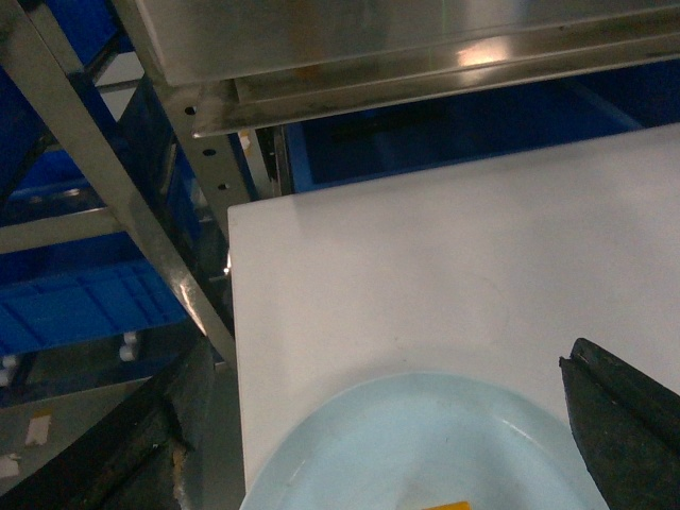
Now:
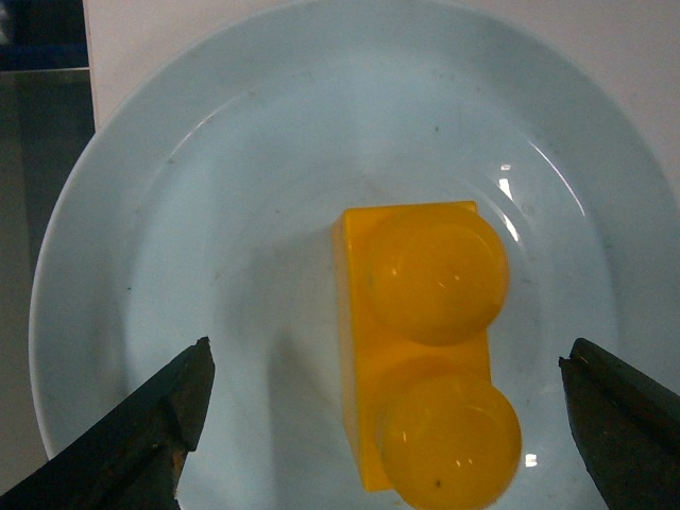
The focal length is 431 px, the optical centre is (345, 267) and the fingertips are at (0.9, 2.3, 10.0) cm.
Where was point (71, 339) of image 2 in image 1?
out of view
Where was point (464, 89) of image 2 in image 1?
[459, 410]
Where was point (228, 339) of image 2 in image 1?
out of view
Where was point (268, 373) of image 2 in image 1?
out of view
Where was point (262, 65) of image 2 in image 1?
[338, 417]
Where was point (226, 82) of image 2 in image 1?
[319, 431]
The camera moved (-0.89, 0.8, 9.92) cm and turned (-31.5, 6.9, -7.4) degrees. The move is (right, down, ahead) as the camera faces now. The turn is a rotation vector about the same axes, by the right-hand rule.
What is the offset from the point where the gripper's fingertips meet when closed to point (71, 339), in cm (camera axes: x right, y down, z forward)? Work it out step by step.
In image 1: out of view, so can't triangulate
Depth by eye ~ 11.0 cm
Right of the camera = (x - centre x) * depth / focal length = (71 - 345) * 11.0 / 431 = -7.0 cm
Down from the camera = (y - centre y) * depth / focal length = (339 - 267) * 11.0 / 431 = 1.8 cm
Offset = (right, down, depth) - fingertips = (-7.0, 1.8, 11.0) - (0.9, 2.3, 10.0) = (-7.9, -0.5, 1.0) cm
Between the fingers? no
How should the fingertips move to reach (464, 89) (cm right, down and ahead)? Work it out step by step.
In image 1: (459, 410)
Lens distortion: small
Without the rotation = (459, 410) rotated by (31.5, -6.9, 7.4) degrees = (398, 176)
Shift in y = 176 - 89 = 87 px
Pixels from centre = 176 - 267 = -91 px
Depth = (focal length * move down - pixels from centre * move ahead) / shift = (431 * 0.8 - (-91) * 9.92) / 87 = (344.8 - (-902.72)) / 87 = 1247.52 / 87 = 14.3 cm
Right of the camera = (x - centre x) * depth / focal length = (464 - 345) * 14.3 / 431 = 3.9 cm
Down from the camera = (y - centre y) * depth / focal length = (89 - 267) * 14.3 / 431 = -5.9 cm
Offset = (right, down, depth) - fingertips = (3.9, -5.9, 14.3) - (0.9, 2.3, 10.0) = (3.0, -8.2, 4.3) cm
Between the fingers? no
